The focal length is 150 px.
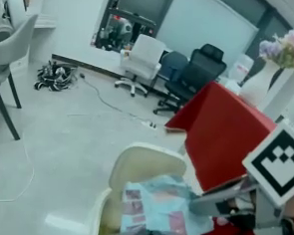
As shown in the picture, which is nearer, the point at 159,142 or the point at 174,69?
the point at 159,142

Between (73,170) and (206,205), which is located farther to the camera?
(73,170)

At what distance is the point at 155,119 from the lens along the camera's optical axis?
190.9 cm

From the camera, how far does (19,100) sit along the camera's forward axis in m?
1.119

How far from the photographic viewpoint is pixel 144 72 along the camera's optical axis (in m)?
2.169

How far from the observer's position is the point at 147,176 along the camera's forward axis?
392 millimetres

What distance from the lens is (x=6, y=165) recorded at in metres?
0.679

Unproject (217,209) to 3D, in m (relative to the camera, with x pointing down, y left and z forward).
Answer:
(0.128, -0.104, 0.177)

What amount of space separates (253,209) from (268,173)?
0.063 m

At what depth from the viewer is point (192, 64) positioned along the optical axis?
7.014 ft

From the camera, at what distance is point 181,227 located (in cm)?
19.3

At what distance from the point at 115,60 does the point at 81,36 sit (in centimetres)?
69.0

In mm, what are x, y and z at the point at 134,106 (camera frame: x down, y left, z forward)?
(-153, 169, 2015)

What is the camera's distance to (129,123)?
1.607 metres

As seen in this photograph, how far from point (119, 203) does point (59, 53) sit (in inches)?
110.92

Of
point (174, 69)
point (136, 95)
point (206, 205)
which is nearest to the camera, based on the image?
point (206, 205)

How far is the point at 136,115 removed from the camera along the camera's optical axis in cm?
181.9

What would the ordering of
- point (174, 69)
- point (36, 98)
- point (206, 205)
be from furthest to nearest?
point (174, 69) > point (36, 98) > point (206, 205)

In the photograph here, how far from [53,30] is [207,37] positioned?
2.526m

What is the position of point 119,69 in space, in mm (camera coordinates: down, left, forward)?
(-853, 462, 2666)

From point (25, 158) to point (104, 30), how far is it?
257.0cm

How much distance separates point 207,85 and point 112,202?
646mm
